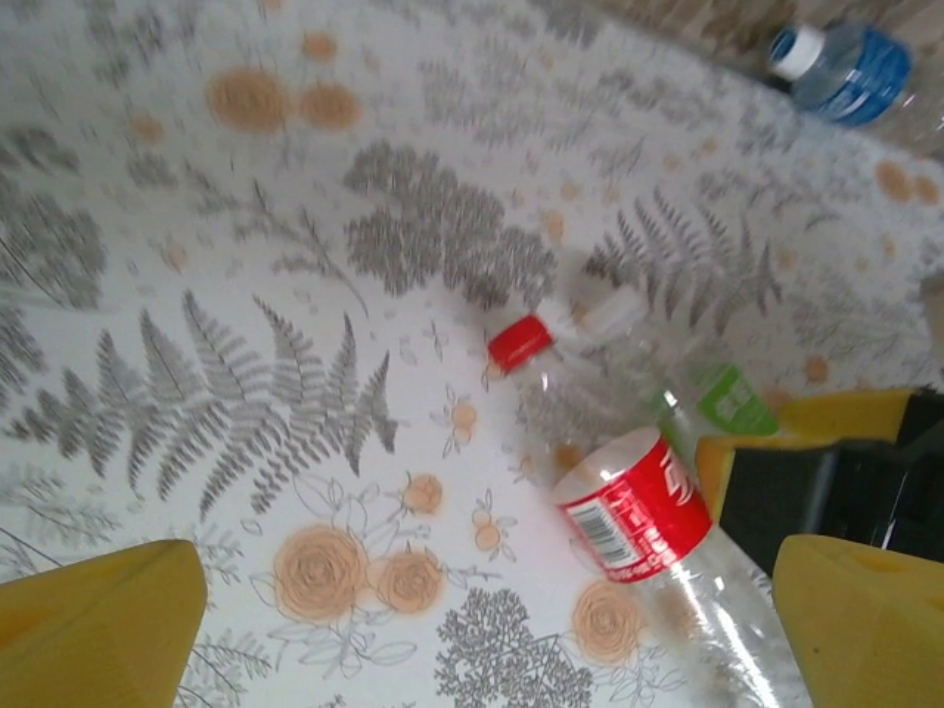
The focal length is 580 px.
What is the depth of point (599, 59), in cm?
39.3
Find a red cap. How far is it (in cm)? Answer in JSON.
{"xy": [525, 338], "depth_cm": 26.6}
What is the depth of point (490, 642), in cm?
27.0
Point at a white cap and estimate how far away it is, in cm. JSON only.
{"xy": [798, 44], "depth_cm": 40.5}
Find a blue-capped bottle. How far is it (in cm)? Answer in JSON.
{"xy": [853, 77], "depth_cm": 40.6}
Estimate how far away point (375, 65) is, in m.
0.330
